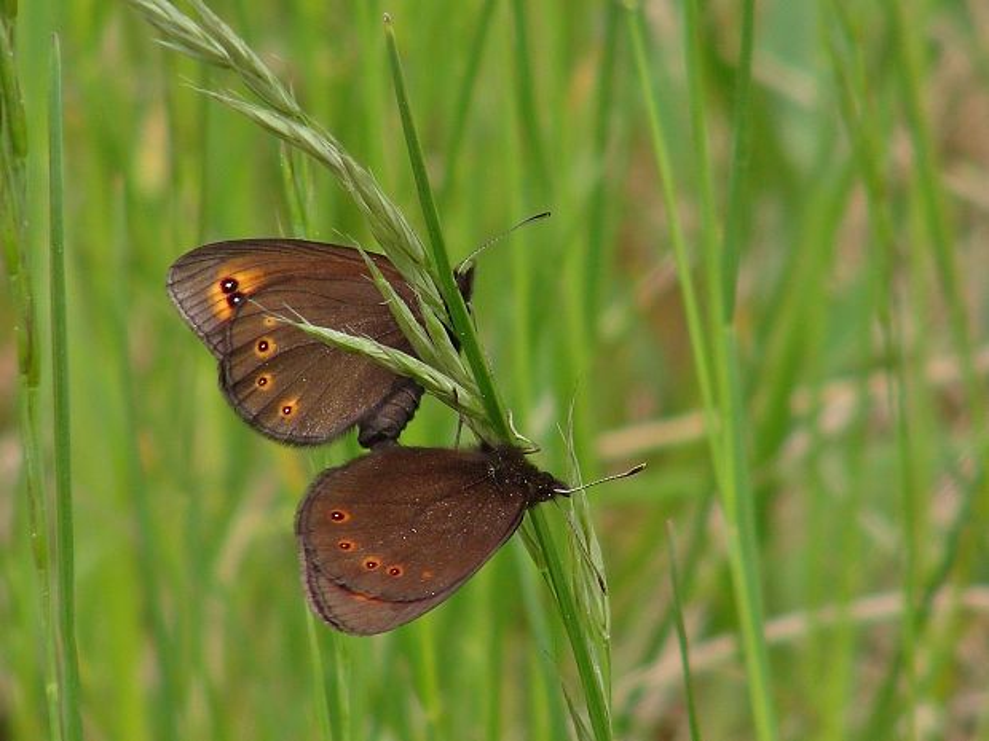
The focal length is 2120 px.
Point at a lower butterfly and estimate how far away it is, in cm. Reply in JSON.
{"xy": [410, 528], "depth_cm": 17.5}
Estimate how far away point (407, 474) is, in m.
0.178
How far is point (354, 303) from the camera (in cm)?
19.6
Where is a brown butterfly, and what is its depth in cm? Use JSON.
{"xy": [283, 351], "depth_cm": 19.5}
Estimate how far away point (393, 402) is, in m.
0.194
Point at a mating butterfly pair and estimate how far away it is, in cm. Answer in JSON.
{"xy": [327, 392], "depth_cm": 19.2}
